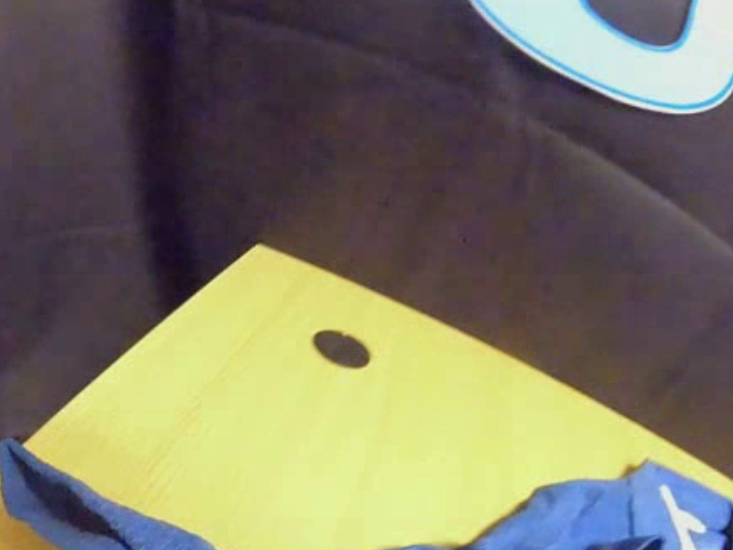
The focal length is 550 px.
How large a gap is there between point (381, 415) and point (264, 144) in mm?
360

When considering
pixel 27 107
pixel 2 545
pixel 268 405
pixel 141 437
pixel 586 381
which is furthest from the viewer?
pixel 586 381

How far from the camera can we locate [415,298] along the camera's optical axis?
0.64m

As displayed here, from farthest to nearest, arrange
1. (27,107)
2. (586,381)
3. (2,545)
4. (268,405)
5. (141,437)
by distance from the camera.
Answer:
1. (586,381)
2. (27,107)
3. (268,405)
4. (141,437)
5. (2,545)

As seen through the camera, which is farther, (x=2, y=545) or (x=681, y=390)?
(x=681, y=390)

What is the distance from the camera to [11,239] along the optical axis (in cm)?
59.6

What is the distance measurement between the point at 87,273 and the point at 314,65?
17.74 inches

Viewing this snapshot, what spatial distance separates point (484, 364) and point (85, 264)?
545 mm

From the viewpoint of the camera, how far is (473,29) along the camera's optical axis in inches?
18.65

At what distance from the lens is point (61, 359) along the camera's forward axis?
73.3 centimetres

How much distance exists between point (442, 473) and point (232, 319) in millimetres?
245

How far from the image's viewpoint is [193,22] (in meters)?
0.53

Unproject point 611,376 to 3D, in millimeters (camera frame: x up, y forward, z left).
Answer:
(-118, 609, -305)

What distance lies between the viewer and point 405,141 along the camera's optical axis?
549 mm

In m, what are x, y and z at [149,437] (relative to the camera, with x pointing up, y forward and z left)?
(-0.116, 0.311, 0.138)

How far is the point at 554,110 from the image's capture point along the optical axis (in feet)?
1.62

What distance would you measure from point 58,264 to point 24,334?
13.6 cm

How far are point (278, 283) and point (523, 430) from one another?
0.31 m

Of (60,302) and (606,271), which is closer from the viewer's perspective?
(606,271)

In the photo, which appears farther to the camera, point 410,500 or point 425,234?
point 425,234

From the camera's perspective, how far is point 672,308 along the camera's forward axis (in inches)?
21.62

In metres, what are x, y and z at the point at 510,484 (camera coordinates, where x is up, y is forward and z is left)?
(-0.185, 0.406, -0.126)

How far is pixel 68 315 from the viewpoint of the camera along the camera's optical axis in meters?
0.71
